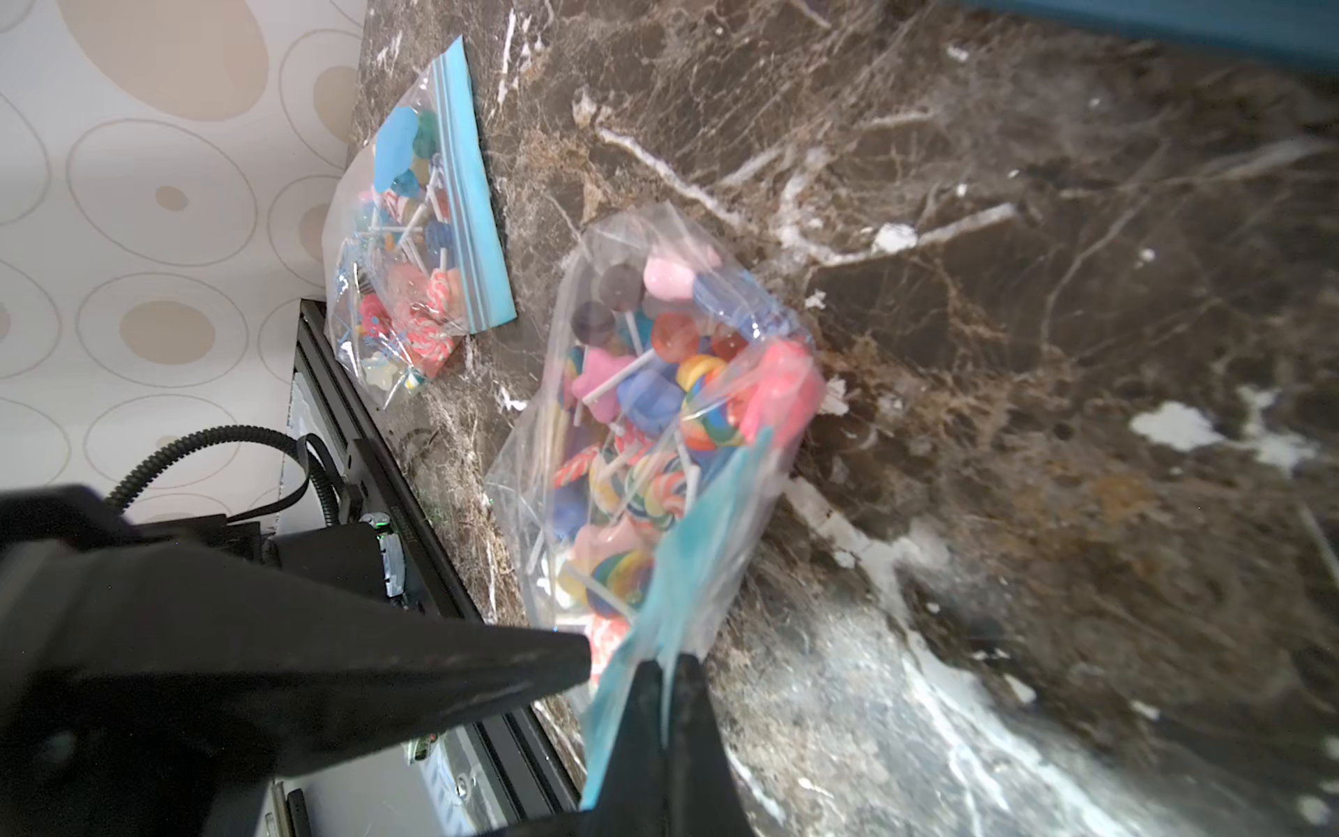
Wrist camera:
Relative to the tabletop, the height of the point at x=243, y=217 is 0.049 metres.
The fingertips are 0.053 metres off the tabletop.
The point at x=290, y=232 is 0.016 metres above the tabletop.
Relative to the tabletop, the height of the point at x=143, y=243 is 0.106 metres.
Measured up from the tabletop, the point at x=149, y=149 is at 0.104 metres.
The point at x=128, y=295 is 0.115 metres above the tabletop.
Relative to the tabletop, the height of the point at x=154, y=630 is 0.121 metres.
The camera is 0.125 metres above the tabletop.
